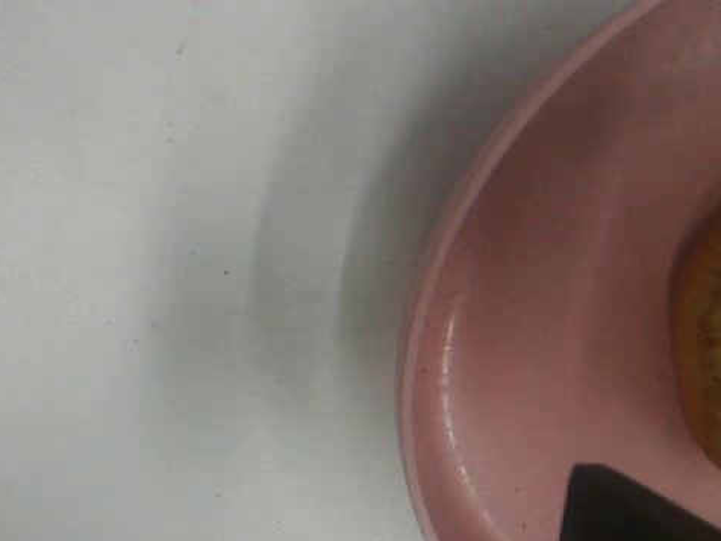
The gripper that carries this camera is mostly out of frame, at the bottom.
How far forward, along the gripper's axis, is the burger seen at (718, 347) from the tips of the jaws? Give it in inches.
2.8 inches
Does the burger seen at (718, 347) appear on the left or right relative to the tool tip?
Right
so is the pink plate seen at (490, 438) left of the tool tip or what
No
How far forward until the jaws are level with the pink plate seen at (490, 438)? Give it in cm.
8.8 centimetres
